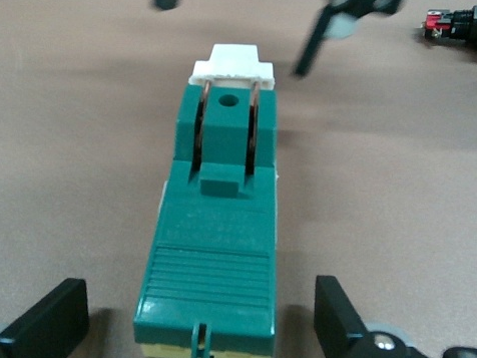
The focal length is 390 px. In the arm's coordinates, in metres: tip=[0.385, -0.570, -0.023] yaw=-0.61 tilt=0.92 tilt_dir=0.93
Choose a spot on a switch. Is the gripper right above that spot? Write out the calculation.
Switch: pixel (214, 228)
Where the gripper would land: (199, 297)
Offset right in the picture ~ 0.008 m
Offset up in the picture ~ 0.003 m
Picture right, in the arm's axes = (cos(yaw), sin(yaw)) = (cos(-0.61), sin(-0.61)) = (0.820, -0.573)
Picture up, in the arm's axes = (-sin(yaw), cos(yaw)) = (0.573, 0.820)
Move = offset right * picture right + offset up * picture up = 0.008 * (0.820, -0.573) + 0.003 * (0.573, 0.820) = (0.008, -0.002) m
Target = tip + move = (0.385, -0.570) + (0.008, -0.002) = (0.393, -0.572) m
Length of the move = sqrt(0.008**2 + (-0.002)**2) = 0.008 m
Lined up (within 0.02 m)? 0.008 < 0.02, so yes
